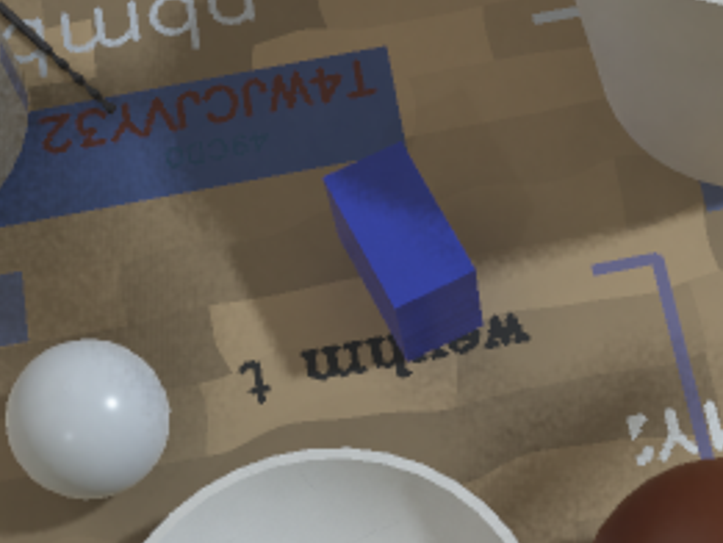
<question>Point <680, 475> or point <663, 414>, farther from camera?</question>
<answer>point <663, 414></answer>
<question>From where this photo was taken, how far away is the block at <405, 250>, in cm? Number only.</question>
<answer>51.8</answer>
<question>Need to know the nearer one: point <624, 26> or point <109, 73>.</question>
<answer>point <624, 26></answer>
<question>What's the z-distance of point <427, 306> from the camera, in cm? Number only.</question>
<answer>51.8</answer>
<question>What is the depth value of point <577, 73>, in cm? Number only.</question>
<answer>57.8</answer>
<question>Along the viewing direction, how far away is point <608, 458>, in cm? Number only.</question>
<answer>52.1</answer>
